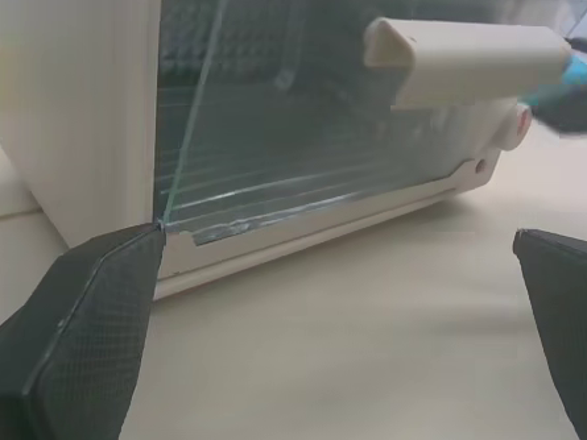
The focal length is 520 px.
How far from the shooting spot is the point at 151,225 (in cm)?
9.9

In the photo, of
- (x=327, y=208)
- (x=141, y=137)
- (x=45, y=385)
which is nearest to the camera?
(x=45, y=385)

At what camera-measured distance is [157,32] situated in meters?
0.180

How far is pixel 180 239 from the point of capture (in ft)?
0.776

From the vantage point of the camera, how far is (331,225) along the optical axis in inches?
11.94

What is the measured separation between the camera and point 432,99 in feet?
0.693

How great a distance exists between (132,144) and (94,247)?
0.122 metres

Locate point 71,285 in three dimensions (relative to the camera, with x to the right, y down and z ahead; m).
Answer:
(-0.030, 0.009, 0.070)

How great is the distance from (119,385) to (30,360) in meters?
0.021

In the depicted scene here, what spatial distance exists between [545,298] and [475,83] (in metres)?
0.146

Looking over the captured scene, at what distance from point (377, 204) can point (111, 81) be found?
18.6 cm

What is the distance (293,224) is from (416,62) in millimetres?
120

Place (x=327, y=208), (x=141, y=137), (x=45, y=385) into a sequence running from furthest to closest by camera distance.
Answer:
(x=327, y=208)
(x=141, y=137)
(x=45, y=385)

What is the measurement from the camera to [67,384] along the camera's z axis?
63 mm

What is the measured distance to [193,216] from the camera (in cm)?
25.3

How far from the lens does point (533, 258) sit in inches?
3.77

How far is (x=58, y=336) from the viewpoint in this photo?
6.2cm

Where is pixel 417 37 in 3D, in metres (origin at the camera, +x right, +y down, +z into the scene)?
(0.047, -0.069, 0.193)

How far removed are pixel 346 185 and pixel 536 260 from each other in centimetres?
21.9

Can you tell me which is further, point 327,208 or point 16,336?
point 327,208

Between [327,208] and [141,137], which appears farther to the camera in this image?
[327,208]

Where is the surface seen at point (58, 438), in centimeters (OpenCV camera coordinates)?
(-2.7, 2.6, 6.1)

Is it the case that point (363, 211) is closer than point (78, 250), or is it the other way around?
point (78, 250)
